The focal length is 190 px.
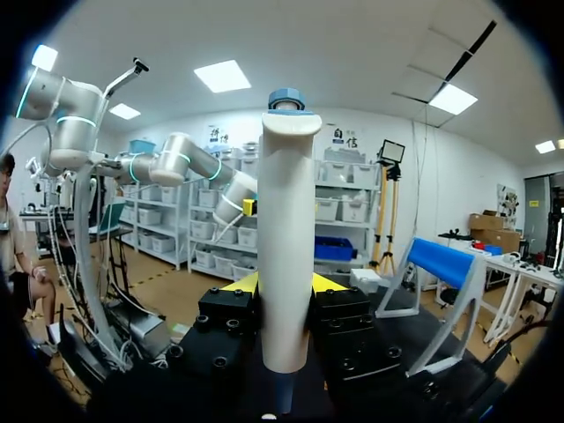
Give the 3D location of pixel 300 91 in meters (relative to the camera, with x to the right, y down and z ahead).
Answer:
(0.205, -1.562, 2.186)

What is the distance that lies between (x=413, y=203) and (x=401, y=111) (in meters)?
1.399

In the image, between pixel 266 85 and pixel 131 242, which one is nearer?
pixel 266 85

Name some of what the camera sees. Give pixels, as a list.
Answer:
- pipette (286, 248)

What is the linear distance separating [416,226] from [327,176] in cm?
158.0

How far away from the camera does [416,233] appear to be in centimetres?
227.0

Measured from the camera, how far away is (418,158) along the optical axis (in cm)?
227.5

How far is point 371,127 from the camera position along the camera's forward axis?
241.0cm

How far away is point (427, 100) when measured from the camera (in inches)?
65.20

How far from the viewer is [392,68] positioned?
1.336 metres

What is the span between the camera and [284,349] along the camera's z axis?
0.084 metres

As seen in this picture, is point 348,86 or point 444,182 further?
point 444,182

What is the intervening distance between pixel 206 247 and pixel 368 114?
322.7 centimetres

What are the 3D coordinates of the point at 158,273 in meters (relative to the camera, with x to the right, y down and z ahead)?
(-1.763, 0.935, 2.001)

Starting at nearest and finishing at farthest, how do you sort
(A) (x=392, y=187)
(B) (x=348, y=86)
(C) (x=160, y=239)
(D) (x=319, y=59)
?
1. (D) (x=319, y=59)
2. (B) (x=348, y=86)
3. (A) (x=392, y=187)
4. (C) (x=160, y=239)

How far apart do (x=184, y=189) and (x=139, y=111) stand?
2026 mm

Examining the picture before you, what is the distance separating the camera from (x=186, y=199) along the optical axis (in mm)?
2573

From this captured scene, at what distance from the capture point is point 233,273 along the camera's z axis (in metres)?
2.038
